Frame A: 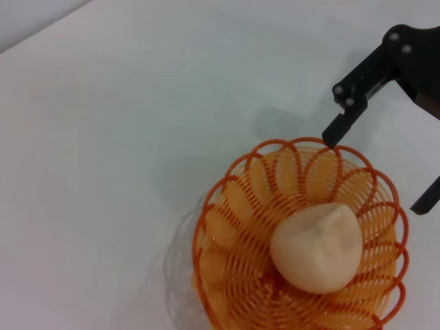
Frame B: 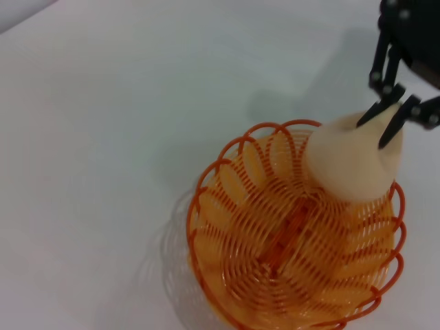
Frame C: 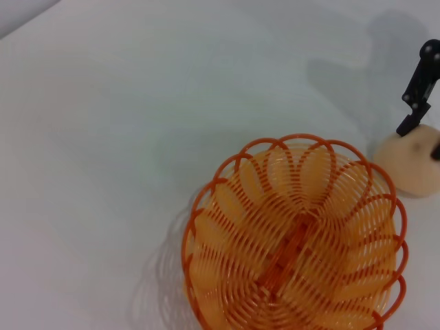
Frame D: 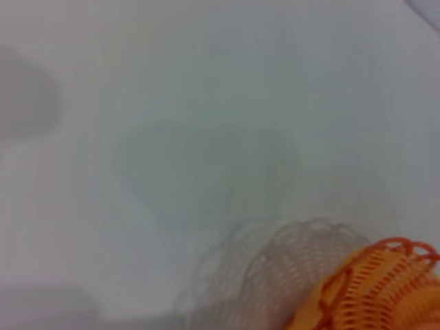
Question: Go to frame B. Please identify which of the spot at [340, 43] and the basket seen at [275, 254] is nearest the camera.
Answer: basket seen at [275, 254]

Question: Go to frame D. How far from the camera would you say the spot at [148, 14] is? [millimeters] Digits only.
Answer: 241

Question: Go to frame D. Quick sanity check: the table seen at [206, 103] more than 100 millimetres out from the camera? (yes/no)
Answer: Yes.

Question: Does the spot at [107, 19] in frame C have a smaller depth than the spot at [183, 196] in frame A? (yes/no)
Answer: No.

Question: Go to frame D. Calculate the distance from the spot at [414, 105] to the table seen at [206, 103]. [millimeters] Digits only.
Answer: 259

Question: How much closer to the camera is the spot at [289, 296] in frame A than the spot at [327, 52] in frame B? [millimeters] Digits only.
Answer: 162

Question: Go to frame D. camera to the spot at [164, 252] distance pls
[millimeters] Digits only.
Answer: 215

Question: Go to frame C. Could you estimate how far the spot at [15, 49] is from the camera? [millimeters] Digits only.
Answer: 428

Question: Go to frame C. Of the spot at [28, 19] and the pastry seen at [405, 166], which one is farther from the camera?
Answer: spot at [28, 19]

